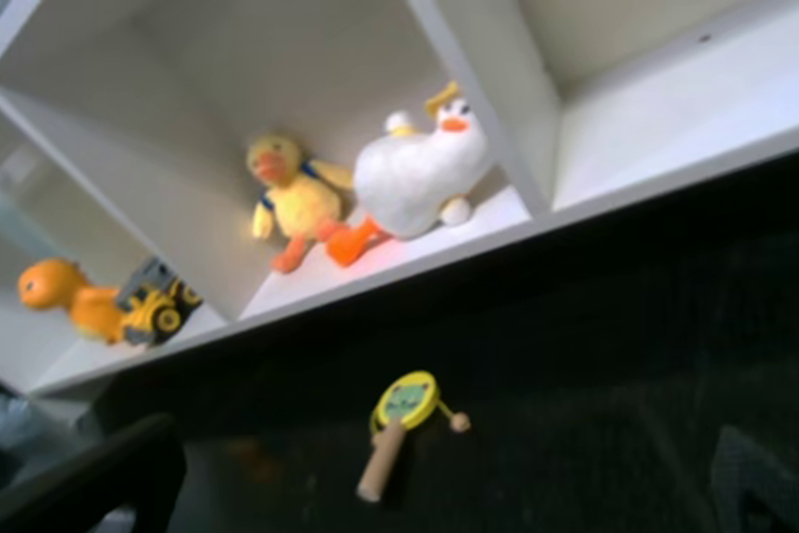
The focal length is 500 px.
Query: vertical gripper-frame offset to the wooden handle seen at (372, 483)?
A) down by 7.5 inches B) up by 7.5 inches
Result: A
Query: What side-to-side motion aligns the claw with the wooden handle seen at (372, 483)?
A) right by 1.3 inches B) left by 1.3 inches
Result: B
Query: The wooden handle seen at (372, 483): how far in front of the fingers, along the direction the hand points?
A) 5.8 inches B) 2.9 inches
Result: A
